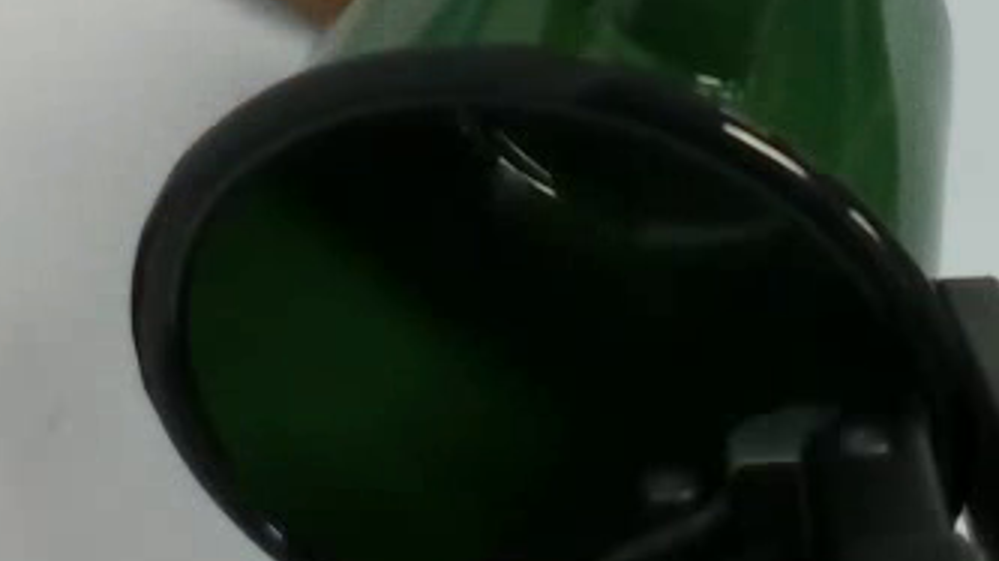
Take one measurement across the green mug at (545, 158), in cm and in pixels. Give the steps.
True span ≈ 10.1 cm
Edge pixels: (133, 314), (944, 7)
Apparent span = √((944 - 133)² + (314 - 7)²) = 867 px
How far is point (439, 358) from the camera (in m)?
0.232
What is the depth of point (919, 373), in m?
0.172
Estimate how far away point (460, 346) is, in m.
0.234
